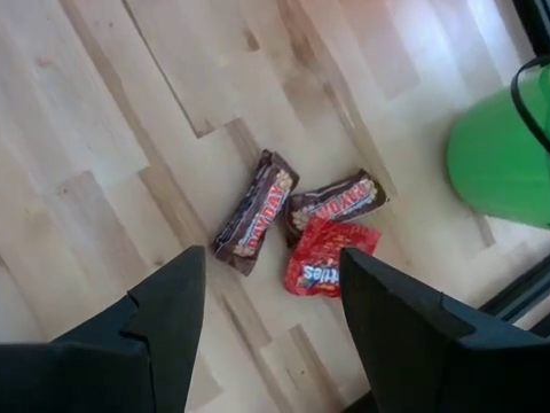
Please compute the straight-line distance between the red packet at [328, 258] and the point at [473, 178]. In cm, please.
about 14.3 centimetres

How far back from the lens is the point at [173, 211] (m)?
about 0.302 metres

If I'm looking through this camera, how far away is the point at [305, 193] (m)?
about 0.330 metres

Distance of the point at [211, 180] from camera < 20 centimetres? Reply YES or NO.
NO

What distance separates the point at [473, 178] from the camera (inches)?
about 13.1 inches

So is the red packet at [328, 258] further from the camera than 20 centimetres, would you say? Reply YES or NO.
YES

